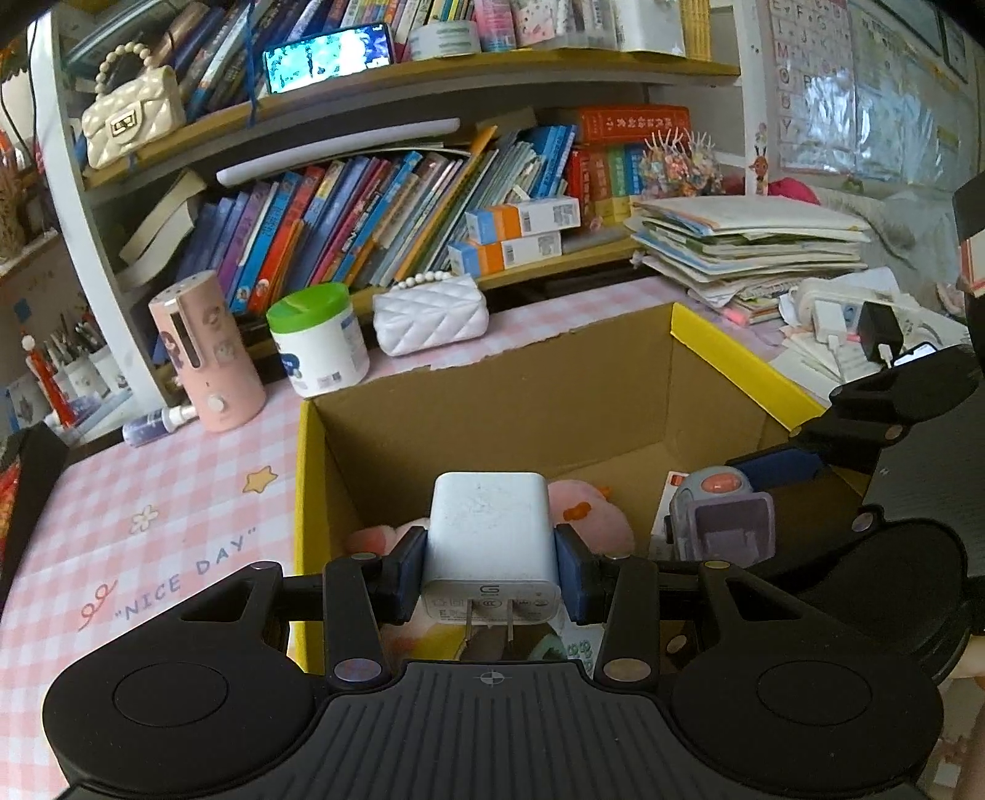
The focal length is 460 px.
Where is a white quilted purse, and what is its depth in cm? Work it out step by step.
Location: (431, 314)
Edges: (373, 324), (483, 297)
Apparent span = √((483 − 373)² + (324 − 297)²) = 113 px
Physical span ≈ 12.3 cm
Distance from the camera = focal length × physical span / apparent span = 460 × 12.3 / 113 = 50.1 cm
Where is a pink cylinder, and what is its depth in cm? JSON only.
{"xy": [207, 351], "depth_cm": 39.6}
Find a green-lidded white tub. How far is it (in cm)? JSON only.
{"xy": [317, 339], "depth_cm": 42.3}
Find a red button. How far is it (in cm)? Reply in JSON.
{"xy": [723, 481], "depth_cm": 17.1}
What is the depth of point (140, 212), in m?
0.422
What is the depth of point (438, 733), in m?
0.048
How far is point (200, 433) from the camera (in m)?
0.453
